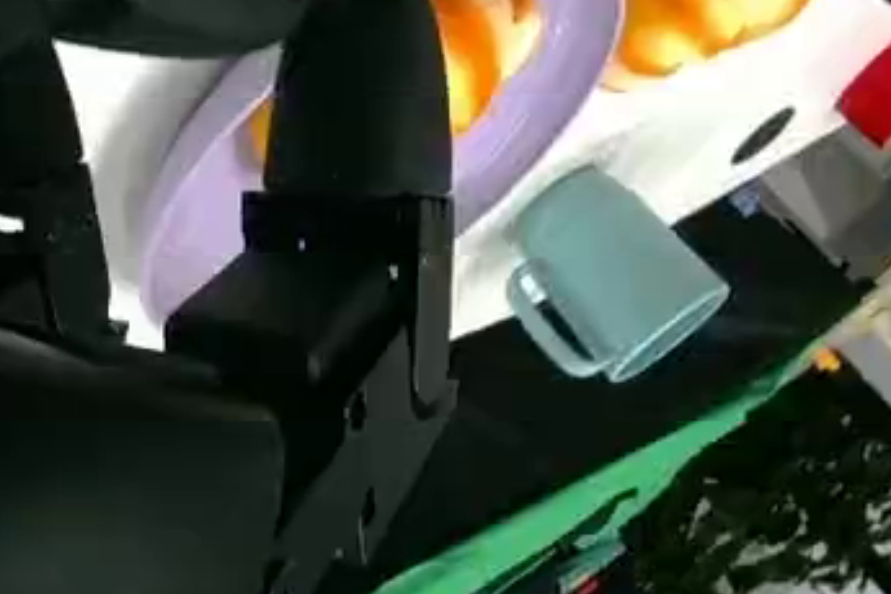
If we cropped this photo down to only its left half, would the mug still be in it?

No.

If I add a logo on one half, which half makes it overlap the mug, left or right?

Right.

